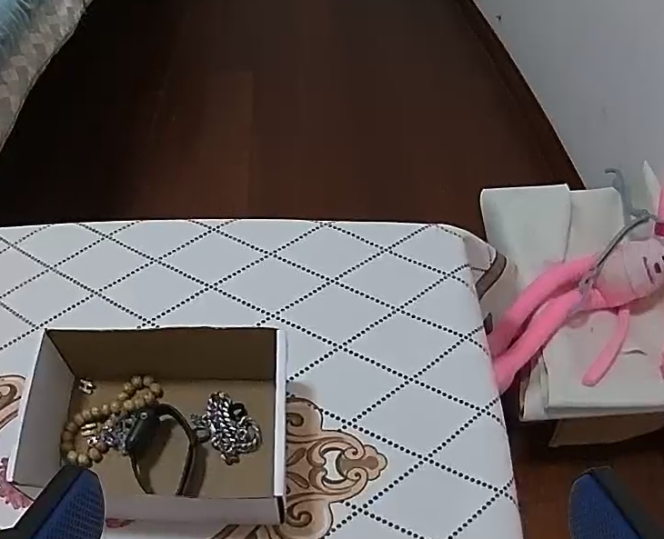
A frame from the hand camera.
The camera is separated from pixel (380, 359) by 44.3cm.
The camera sees pixel (593, 144) at a depth of 108.7cm.
The image puts pixel (479, 513) at a depth of 36.4cm.
Pixel (582, 217) has a depth from the camera of 88.1cm.
The distance from the camera to pixel (503, 239) is 87.6cm.
Measured point to point, pixel (575, 119) and pixel (479, 513) are 104.2cm apart.
